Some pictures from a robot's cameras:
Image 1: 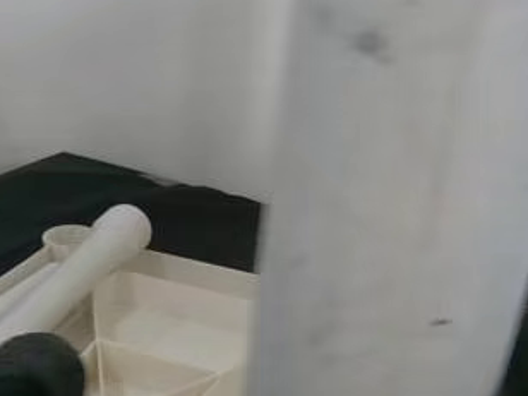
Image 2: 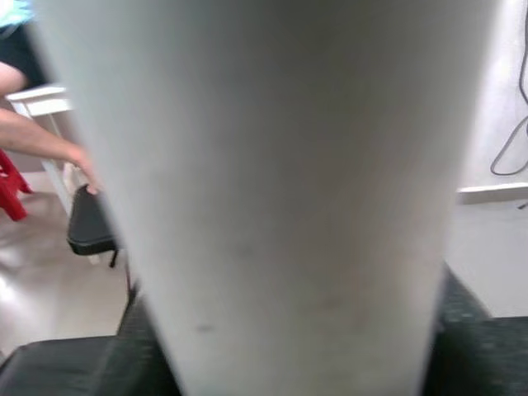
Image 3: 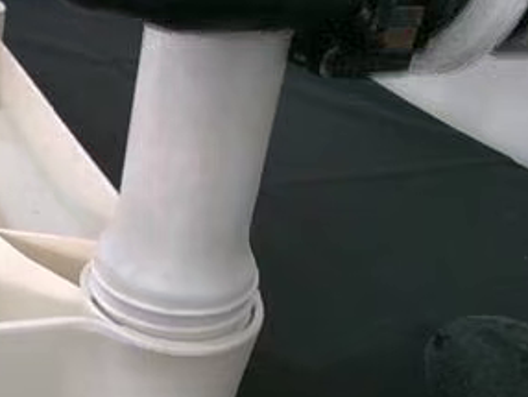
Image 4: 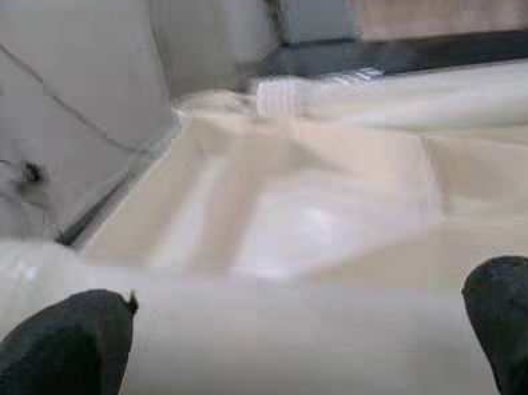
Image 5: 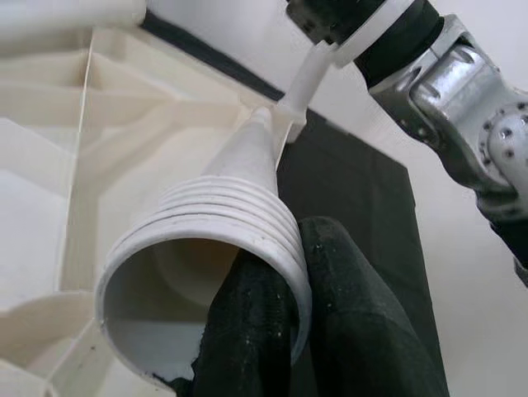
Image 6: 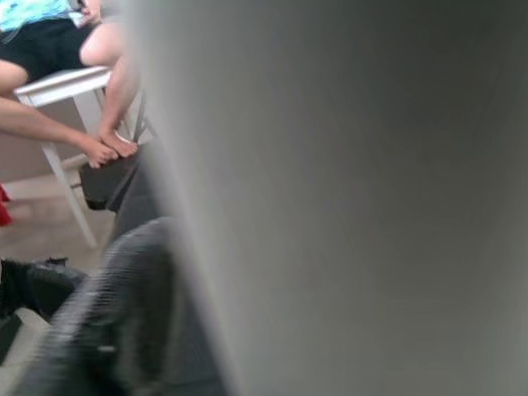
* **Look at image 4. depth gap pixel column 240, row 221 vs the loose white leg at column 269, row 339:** 12 cm
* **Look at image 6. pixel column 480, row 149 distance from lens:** 5 cm
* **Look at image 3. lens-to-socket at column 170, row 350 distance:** 21 cm
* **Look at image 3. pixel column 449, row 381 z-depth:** 10 cm
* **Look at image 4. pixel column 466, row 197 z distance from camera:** 24 cm
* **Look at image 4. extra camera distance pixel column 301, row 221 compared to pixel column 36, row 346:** 18 cm
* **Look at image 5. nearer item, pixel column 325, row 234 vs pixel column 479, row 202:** pixel column 325, row 234
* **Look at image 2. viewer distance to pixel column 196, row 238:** 5 cm
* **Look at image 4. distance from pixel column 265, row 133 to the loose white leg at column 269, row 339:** 18 cm
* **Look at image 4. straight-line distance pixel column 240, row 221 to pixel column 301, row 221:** 3 cm
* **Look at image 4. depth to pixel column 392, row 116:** 29 cm
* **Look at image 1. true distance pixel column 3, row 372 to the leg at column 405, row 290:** 5 cm
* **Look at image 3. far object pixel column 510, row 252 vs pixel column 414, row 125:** pixel column 414, row 125
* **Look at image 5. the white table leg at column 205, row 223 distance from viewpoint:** 6 cm
